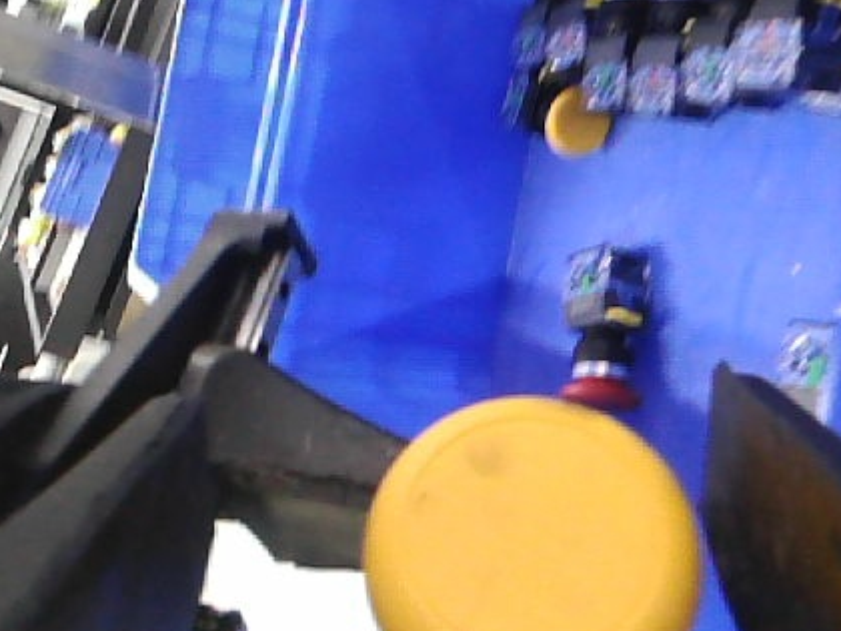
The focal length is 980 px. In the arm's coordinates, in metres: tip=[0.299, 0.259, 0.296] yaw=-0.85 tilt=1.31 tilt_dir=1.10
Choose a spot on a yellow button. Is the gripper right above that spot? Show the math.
Yellow button: at (533, 553)
Spot straight below the gripper: (479, 466)
Error right in the picture ≈ 0.003 m
Error up in the picture ≈ -0.010 m
Picture right, in the arm's axes = (cos(yaw), sin(yaw)) = (cos(-0.85), sin(-0.85)) = (0.660, -0.751)
Picture up, in the arm's axes = (-sin(yaw), cos(yaw)) = (0.751, 0.660)
Move = error right * picture right + error up * picture up = 0.003 * (0.660, -0.751) + (-0.010) * (0.751, 0.660) = (-0.006, -0.009) m
Target = tip + move = (0.299, 0.259) + (-0.006, -0.009) = (0.293, 0.250) m
Distance to move = sqrt((-0.006)^2 + (-0.009)^2) = 0.011 m
Lined up (within 0.02 m)? 0.011 < 0.02, so yes
